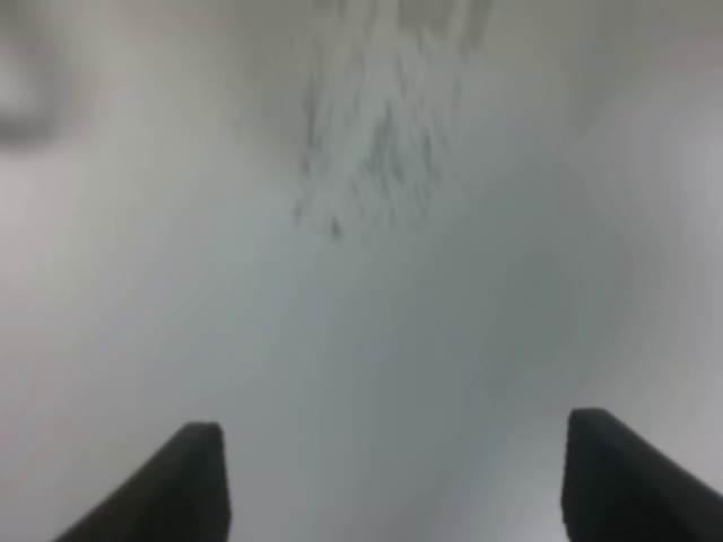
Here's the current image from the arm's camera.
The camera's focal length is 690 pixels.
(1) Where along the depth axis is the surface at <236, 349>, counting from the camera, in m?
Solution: 0.205 m.
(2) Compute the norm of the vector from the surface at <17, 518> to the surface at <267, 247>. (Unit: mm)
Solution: 126 mm.
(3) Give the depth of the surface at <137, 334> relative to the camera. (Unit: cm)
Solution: 19.3 cm.
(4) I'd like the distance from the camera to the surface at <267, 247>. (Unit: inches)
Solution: 7.3 in.
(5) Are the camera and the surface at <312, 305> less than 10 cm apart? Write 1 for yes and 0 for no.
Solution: 0
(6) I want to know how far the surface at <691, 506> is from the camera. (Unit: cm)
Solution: 8.6 cm.
